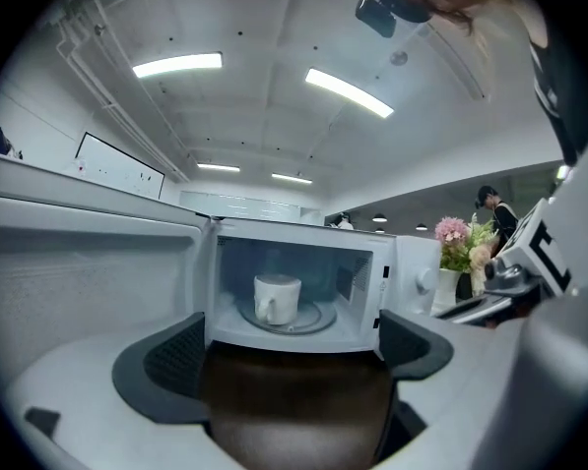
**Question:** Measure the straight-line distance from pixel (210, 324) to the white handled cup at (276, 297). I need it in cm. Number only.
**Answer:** 14

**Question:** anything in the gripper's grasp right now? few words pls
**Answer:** Nothing, the gripper is empty

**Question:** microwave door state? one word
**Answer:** Open

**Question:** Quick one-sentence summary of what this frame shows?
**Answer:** A wrist camera view of an open white microwave with a white mug on its glass turntable, with flowers and a person in the background to the right.

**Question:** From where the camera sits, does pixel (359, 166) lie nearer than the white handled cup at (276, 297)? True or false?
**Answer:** False

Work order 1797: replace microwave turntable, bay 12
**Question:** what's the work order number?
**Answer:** The work order number is 1797.

